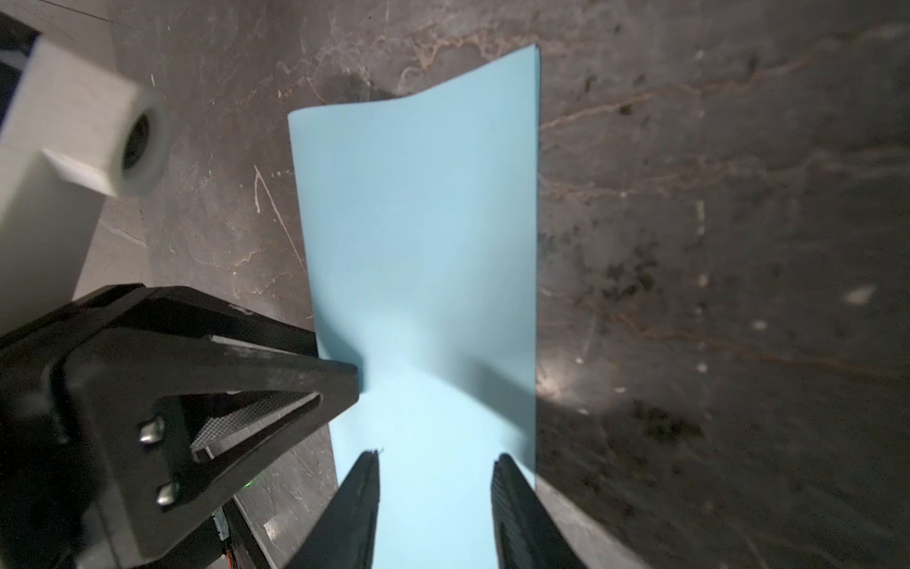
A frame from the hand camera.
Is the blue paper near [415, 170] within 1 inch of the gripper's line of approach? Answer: no
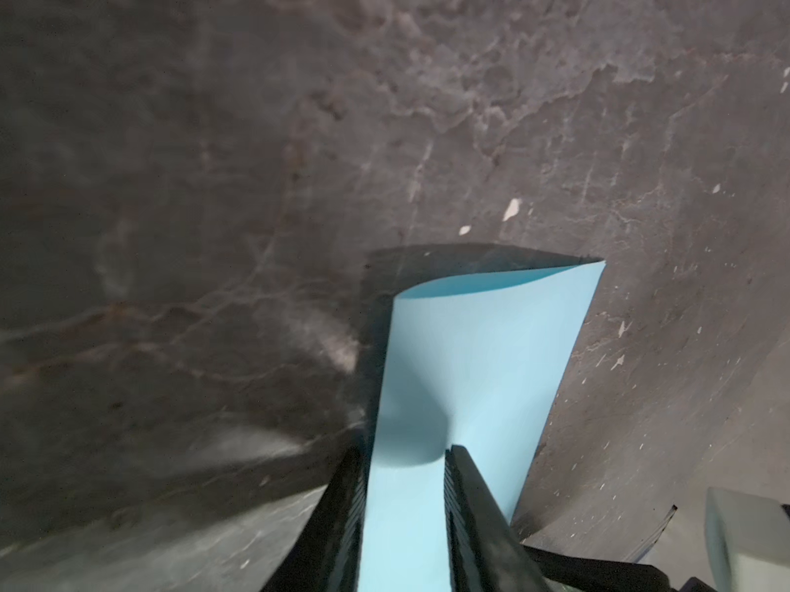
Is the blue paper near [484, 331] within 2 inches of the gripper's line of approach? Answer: yes
